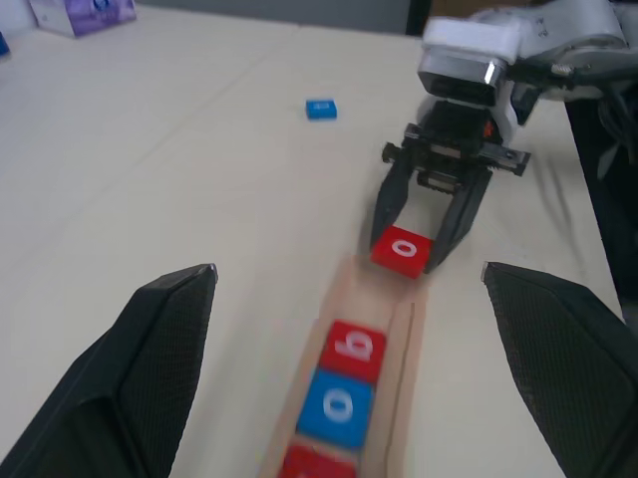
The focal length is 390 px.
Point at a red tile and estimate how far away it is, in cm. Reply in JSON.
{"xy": [355, 348], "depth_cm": 22.0}
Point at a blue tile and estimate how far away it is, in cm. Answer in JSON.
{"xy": [337, 407], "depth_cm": 19.6}
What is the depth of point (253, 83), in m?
0.480
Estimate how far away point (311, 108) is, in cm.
41.3
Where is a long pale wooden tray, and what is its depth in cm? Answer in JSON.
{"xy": [369, 296], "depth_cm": 25.3}
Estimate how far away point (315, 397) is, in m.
0.199
